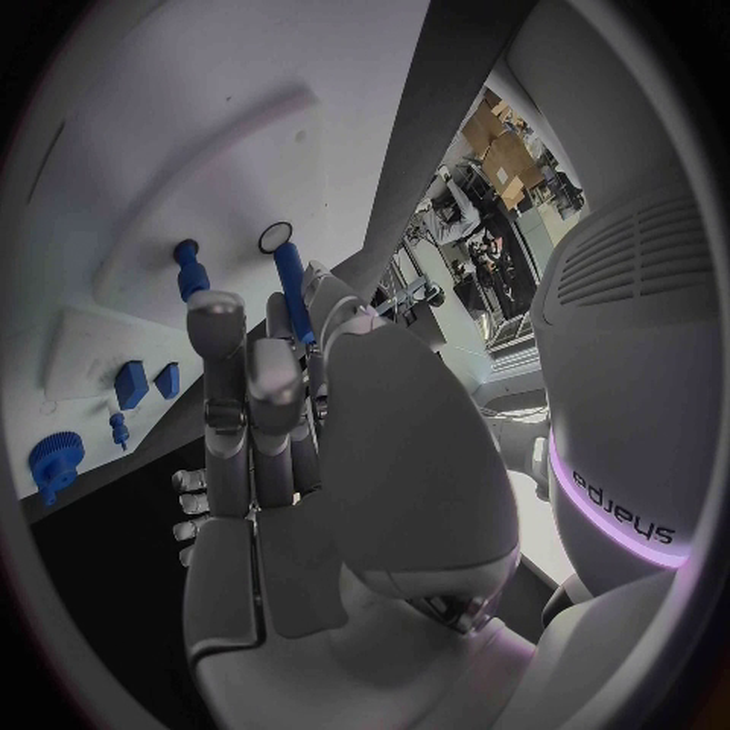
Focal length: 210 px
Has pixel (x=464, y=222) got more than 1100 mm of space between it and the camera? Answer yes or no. yes
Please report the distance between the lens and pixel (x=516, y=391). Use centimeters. 307.5
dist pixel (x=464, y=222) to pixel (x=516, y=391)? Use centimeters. 265.0
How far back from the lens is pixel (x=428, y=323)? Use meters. 1.495
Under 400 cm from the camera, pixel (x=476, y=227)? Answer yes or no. yes
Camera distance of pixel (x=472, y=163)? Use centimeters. 169.3
